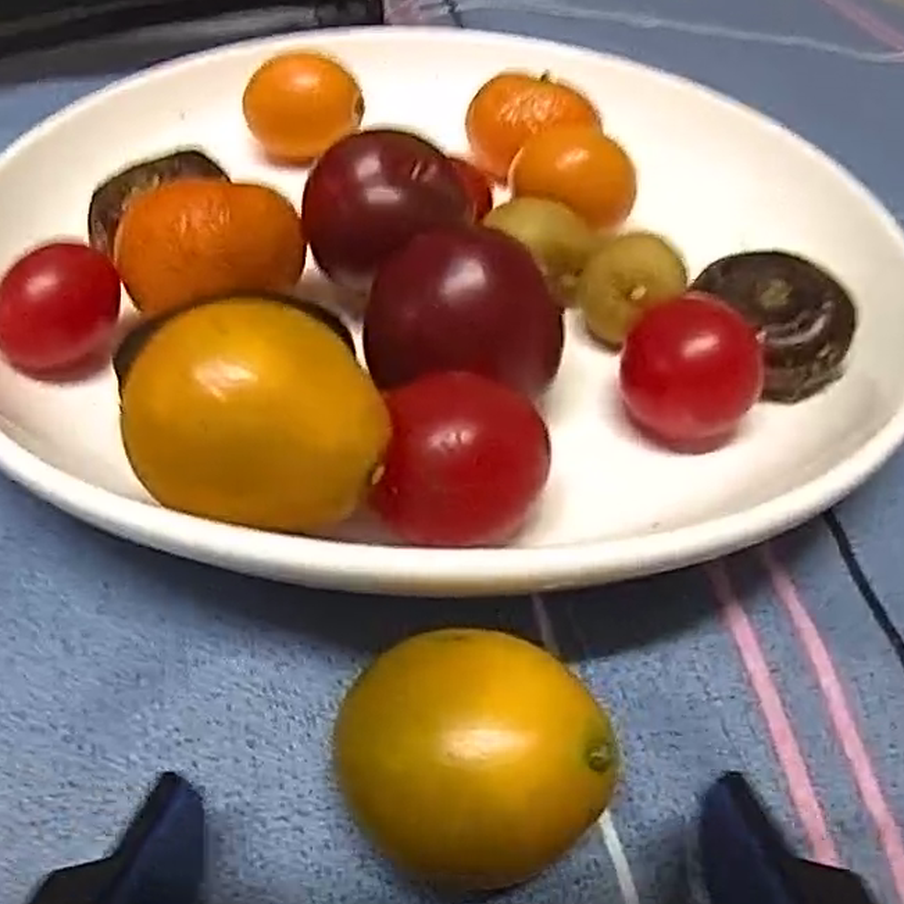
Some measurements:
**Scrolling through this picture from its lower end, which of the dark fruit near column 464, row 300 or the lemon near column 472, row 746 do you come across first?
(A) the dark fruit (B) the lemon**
(B) the lemon

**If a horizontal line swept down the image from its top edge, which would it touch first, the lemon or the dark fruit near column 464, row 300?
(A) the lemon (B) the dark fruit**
(B) the dark fruit

